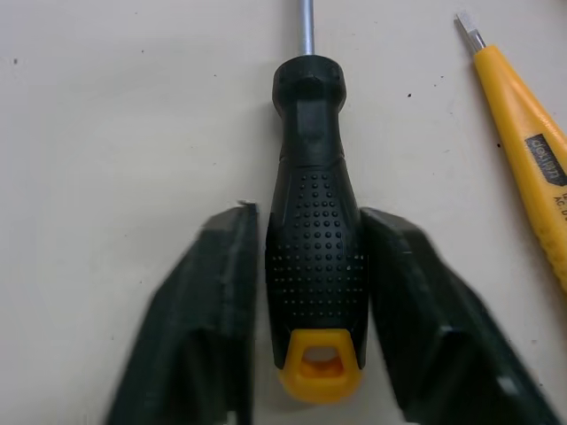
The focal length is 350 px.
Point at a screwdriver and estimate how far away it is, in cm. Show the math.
Location: (315, 258)
Endpoints: (273, 202), (355, 200)
Size in the image = √((355 - 273)² + (202 - 200)²) = 82 px
Real size ≈ 2.0 cm
Depth = focal length × real size / size in the image = 350 × 2.0 / 82 = 8.5 cm
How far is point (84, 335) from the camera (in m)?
0.098
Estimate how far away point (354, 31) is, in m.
0.118
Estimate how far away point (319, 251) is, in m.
0.079
